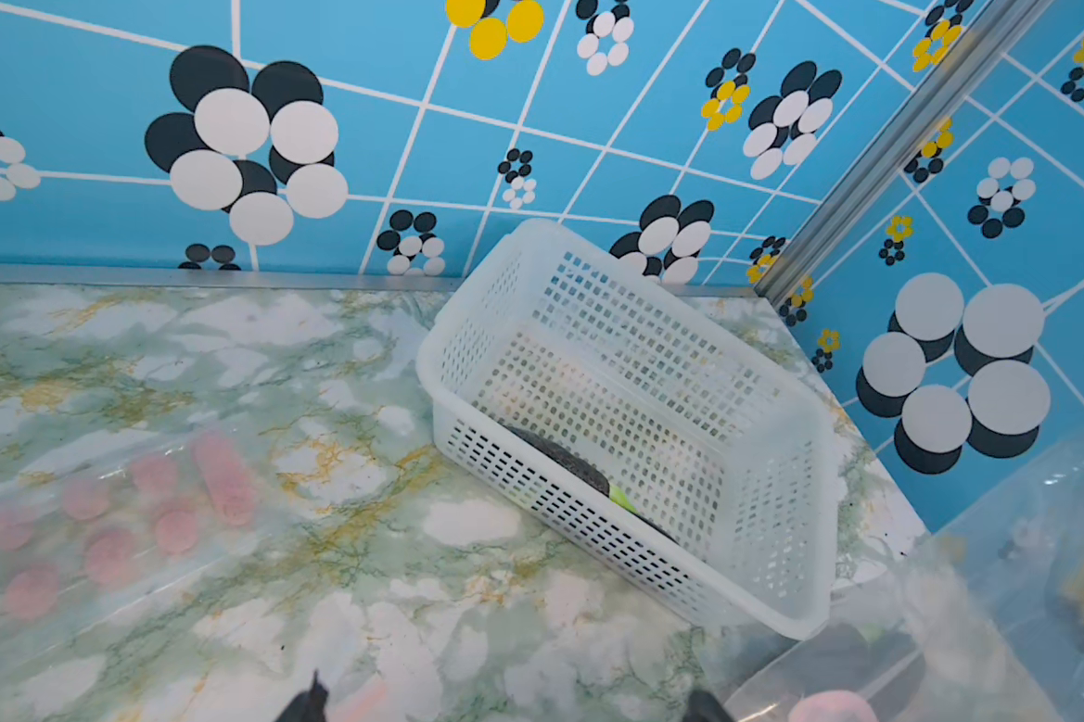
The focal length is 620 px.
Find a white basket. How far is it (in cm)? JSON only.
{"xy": [566, 351], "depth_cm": 66.8}
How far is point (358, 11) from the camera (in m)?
0.470
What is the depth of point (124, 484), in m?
0.433
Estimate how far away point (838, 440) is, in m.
0.770
